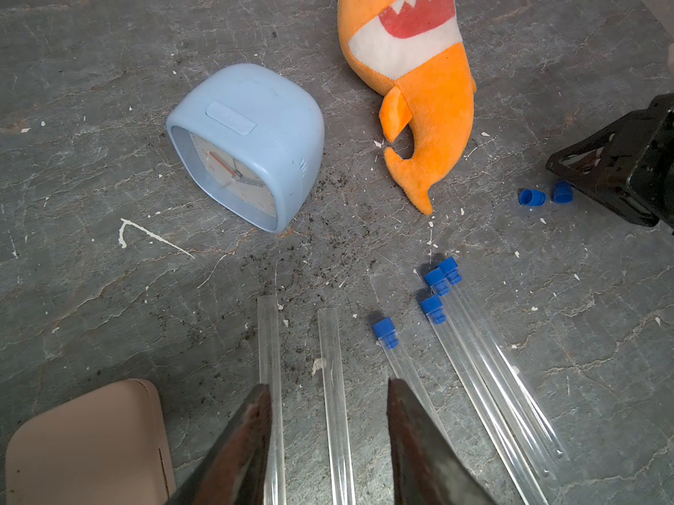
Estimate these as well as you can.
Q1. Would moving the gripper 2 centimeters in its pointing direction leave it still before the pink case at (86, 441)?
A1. Yes

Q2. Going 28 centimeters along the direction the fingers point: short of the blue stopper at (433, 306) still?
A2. No

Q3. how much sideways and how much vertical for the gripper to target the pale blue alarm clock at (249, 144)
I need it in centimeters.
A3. 4.6 centimeters to the left and 6.1 centimeters up, roughly.

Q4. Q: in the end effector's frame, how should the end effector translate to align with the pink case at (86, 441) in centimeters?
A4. Approximately 13.8 centimeters to the left and 8.0 centimeters down.

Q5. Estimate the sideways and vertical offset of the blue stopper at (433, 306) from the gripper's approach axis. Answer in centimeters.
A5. The in-plane displacement from the gripper axis to the blue stopper at (433, 306) amounts to 8.3 centimeters to the right and 5.9 centimeters down.

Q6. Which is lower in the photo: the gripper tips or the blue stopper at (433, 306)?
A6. In the photo, the gripper tips appear lower than the blue stopper at (433, 306).

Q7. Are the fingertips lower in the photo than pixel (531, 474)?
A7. No.

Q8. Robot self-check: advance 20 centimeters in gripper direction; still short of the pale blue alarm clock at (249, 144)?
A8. No

